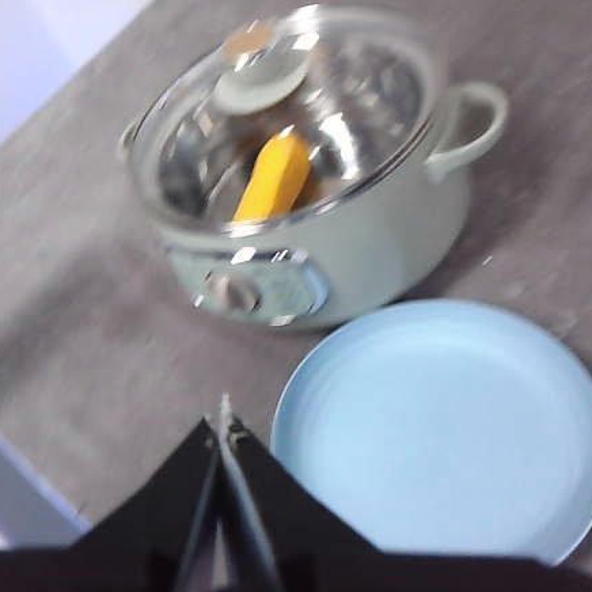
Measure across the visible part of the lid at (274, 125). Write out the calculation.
Physical size: about 22.8 cm
Opposite edges: (149, 205), (420, 32)
Size in the image = sqrt((420 - 149)^2 + (205 - 32)^2) = 322 px
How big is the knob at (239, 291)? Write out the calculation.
Physical size: about 4.0 cm
Opposite edges: (207, 288), (260, 293)
Size in the image = sqrt((260 - 207)^2 + (293 - 288)^2) = 53 px
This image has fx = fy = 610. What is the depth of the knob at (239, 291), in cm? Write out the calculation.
Distance from the camera = focal length * physical size / size in the image = 610 * 4.0 / 53 = 46.0 cm
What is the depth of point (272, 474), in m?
0.101
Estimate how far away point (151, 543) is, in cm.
8.0
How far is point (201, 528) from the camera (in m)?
0.096
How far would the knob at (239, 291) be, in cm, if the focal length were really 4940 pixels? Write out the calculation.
Distance from the camera = focal length * physical size / size in the image = 4940 * 4.0 / 53 = 372.8 cm
